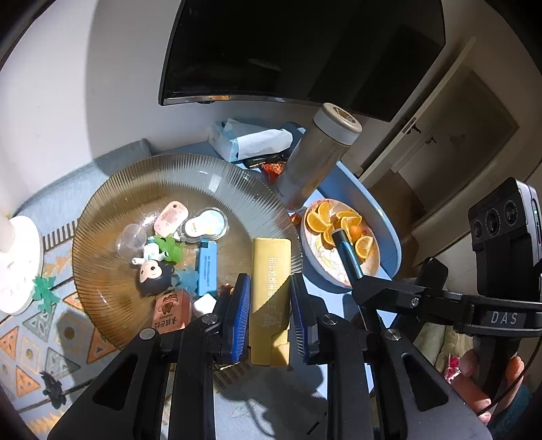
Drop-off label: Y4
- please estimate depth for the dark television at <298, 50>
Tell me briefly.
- It's 21.2 cm away.
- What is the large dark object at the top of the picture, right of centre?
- It is a black screen that looks like a television or monitor.
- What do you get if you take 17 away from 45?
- Taking 17 away from 45 leaves 28.
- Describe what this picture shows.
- A black gripper with long fingers is over a table holding a big round ribbed bowl of small colourful items, with a dish of orange slices and a dark screen further back.
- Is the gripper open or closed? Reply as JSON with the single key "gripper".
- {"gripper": "open"}
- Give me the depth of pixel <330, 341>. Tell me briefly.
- Roughly 7.3 cm from the viewpoint.
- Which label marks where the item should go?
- The item should go to the spot labelled Y4.
